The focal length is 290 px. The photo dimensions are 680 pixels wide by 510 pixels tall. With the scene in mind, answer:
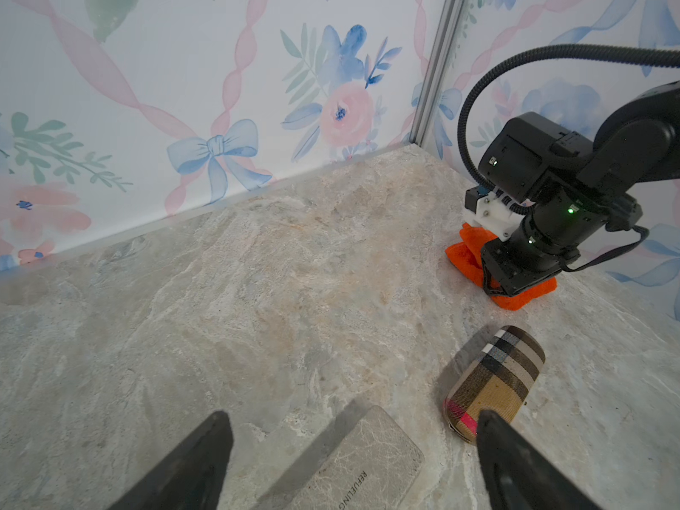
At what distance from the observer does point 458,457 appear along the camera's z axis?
28.5 centimetres

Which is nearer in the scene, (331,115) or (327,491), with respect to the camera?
(327,491)

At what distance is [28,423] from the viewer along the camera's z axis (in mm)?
280

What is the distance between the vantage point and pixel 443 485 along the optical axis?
269mm

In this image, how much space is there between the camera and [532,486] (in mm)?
62

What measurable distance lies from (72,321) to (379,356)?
1.181 ft

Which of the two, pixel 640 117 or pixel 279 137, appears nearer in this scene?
pixel 640 117

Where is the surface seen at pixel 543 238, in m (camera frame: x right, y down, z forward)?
(0.227, -0.017, 0.306)

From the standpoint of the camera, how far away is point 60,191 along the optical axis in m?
0.391

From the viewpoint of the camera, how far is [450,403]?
293 mm

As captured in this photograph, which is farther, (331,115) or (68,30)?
(331,115)

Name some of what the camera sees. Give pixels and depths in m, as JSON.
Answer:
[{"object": "grey case", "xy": [365, 468], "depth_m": 0.246}, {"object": "plaid case", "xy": [496, 380], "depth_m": 0.306}]

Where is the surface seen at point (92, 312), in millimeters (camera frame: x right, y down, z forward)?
(-293, 64, 356)

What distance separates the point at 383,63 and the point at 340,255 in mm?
394

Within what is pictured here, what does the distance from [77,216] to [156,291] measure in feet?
0.523

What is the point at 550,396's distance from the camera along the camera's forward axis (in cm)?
33.4

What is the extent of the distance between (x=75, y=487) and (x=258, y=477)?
0.492 feet

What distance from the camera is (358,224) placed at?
50.7cm
